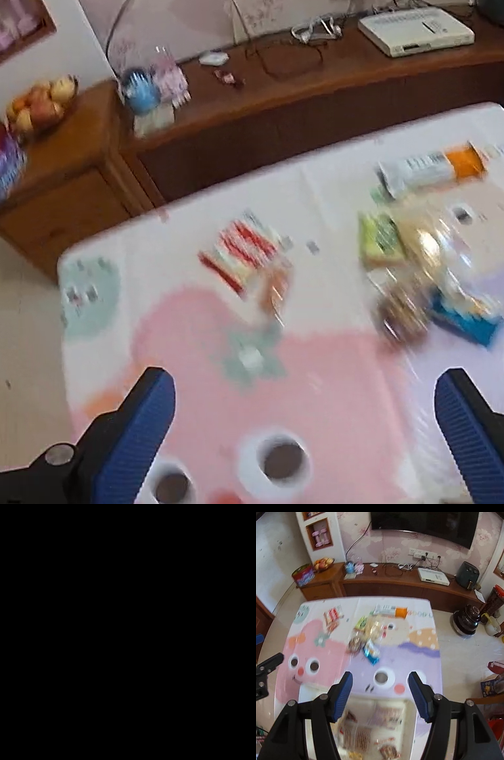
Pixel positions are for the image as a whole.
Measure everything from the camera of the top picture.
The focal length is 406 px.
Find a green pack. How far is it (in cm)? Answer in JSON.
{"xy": [380, 238], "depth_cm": 41.1}
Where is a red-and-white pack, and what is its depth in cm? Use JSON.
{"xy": [245, 250], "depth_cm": 44.7}
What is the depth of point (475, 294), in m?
0.382
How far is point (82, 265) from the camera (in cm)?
47.8
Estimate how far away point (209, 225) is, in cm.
47.3
